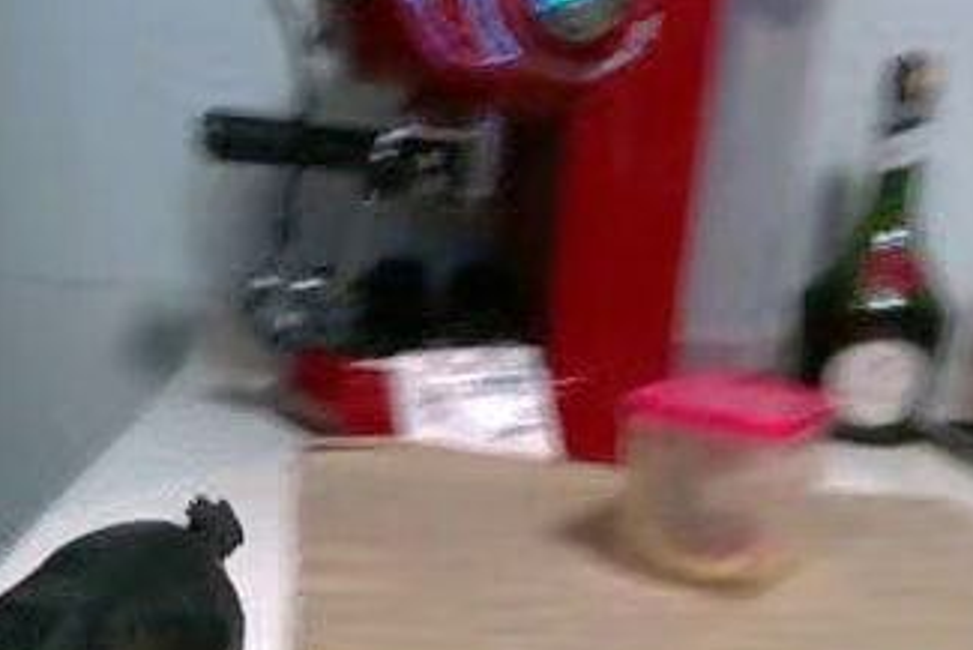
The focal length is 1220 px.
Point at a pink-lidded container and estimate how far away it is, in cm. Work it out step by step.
Location: (720, 444)
Opposite edges: (626, 473), (808, 483)
Size in the image = √((808 − 626)² + (483 − 473)²) = 182 px
Real size ≈ 6.5 cm
Distance from the camera = focal length × real size / size in the image = 1220 × 6.5 / 182 = 43.6 cm
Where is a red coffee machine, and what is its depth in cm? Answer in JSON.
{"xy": [588, 55], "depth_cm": 56.3}
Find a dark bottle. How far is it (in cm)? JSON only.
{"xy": [872, 310], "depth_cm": 73.1}
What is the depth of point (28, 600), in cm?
7.7
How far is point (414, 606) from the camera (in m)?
0.382
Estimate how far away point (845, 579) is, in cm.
45.9
